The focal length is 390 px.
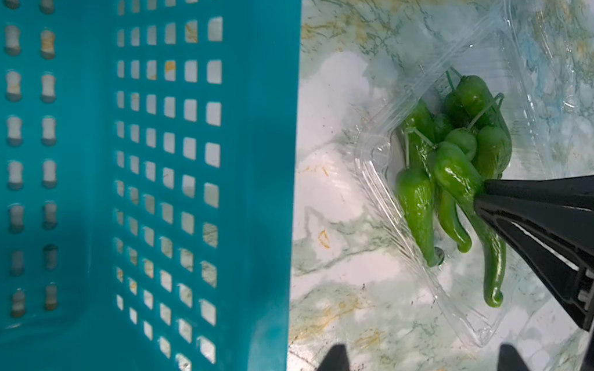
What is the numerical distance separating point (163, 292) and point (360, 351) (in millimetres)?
160

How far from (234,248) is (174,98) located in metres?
0.053

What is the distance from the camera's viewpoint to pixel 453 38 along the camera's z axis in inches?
10.48

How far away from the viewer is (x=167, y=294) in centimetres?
16.0

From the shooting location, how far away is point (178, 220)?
0.149 meters

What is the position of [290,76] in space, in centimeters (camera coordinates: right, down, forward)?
(-0.1, -2.8, 11.0)

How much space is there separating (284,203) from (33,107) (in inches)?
4.63

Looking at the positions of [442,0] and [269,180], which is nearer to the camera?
[269,180]

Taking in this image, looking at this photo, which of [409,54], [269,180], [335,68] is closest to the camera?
[269,180]

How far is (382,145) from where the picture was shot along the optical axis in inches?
9.99

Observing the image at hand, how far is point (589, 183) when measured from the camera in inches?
6.34

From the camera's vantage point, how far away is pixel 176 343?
6.17 inches

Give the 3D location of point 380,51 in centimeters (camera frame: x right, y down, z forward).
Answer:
(5.3, -8.1, 24.2)

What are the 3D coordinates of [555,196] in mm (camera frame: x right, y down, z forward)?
(126, 6, 168)

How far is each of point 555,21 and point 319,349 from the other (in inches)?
13.54

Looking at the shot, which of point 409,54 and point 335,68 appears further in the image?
point 409,54

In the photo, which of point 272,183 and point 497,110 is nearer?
point 272,183

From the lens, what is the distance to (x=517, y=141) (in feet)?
1.050

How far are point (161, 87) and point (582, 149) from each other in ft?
1.426

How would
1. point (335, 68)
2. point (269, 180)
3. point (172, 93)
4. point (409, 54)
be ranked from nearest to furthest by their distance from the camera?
point (269, 180), point (172, 93), point (335, 68), point (409, 54)

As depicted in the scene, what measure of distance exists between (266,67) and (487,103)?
191mm

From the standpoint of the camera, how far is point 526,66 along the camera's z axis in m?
0.311

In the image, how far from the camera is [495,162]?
0.785ft
